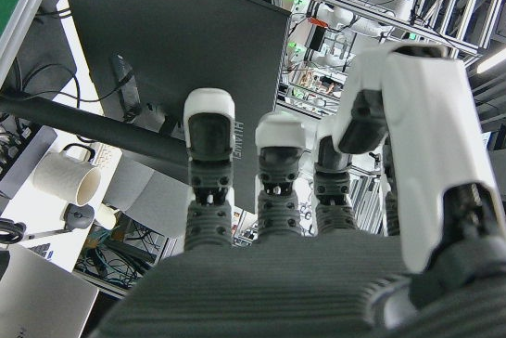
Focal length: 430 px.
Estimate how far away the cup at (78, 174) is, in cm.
81.9
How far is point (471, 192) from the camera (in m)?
0.10
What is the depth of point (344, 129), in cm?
15.8
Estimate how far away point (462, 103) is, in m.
0.11
